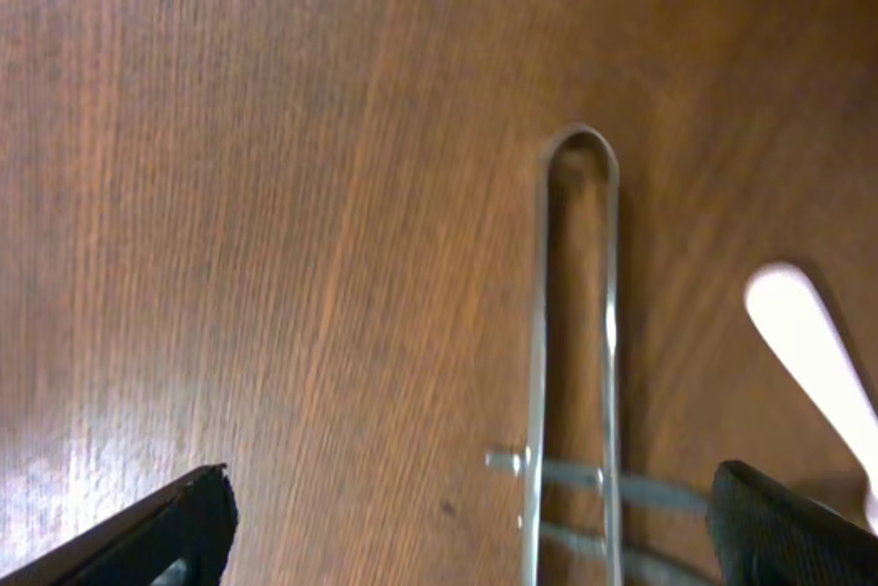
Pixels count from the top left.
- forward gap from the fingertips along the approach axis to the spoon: 9.6 cm.
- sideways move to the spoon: 10.7 cm right.
